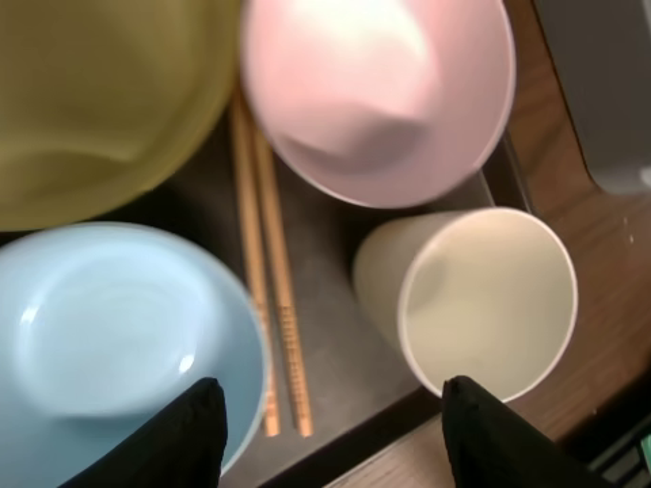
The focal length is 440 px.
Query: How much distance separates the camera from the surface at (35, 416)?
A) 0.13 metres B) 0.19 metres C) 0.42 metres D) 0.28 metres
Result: B
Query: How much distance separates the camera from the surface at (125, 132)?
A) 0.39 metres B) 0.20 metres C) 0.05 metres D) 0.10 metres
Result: B
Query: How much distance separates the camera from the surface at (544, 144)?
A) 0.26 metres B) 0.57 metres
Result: A
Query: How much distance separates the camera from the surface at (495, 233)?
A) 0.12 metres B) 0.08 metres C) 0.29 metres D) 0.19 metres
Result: D
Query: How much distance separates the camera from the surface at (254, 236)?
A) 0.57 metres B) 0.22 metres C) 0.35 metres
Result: B
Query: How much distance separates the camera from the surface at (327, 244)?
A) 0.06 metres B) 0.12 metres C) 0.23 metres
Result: C
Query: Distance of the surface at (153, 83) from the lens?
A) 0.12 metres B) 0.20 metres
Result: B
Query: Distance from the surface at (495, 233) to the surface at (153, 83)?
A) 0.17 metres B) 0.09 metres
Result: A
